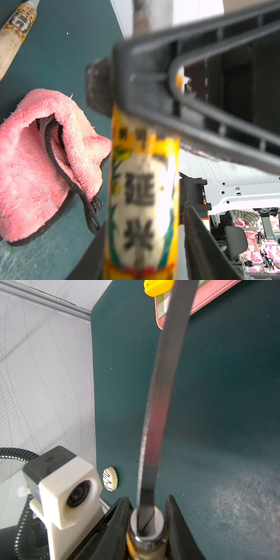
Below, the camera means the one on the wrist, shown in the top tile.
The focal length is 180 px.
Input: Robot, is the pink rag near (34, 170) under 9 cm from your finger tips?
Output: Nope.
